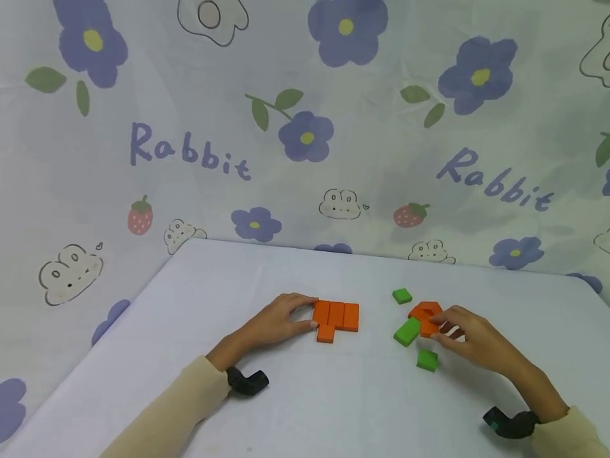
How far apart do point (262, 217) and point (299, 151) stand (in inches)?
8.10

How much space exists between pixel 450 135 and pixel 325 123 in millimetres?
229

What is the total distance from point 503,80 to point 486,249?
15.92 inches

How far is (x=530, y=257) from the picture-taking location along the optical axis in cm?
64.0

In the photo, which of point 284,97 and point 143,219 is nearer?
point 284,97

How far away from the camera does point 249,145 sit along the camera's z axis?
1.953 feet

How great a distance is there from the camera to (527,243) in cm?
61.5

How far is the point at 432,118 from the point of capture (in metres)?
0.48

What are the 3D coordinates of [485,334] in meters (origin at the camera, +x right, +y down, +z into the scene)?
(0.262, 0.171, 0.399)

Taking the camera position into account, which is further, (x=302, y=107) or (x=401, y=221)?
(x=401, y=221)

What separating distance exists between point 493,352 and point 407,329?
0.527ft

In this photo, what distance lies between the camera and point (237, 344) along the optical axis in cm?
46.9

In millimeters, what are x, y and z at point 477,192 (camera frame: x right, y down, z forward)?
(352, -82, 563)

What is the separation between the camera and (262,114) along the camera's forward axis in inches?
21.59

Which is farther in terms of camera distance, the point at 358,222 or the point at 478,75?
the point at 358,222

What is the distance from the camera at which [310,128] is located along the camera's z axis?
0.55 metres

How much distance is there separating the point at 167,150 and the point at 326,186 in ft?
1.05

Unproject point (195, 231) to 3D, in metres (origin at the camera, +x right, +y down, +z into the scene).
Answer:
(-0.267, 0.006, 0.772)

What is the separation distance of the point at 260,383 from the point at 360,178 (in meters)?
0.44

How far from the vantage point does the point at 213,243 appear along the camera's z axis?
2.562 feet

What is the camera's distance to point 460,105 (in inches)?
18.13
